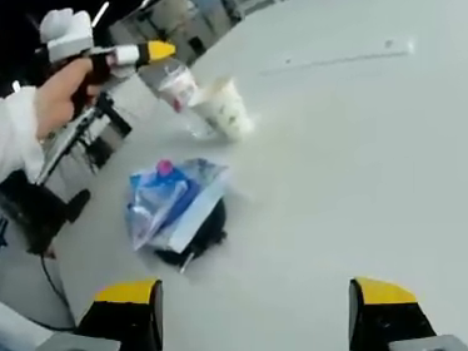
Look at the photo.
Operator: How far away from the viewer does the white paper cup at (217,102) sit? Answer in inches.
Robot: Approximately 13.4 inches.
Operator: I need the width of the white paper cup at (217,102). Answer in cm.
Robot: Probably around 5.7 centimeters.
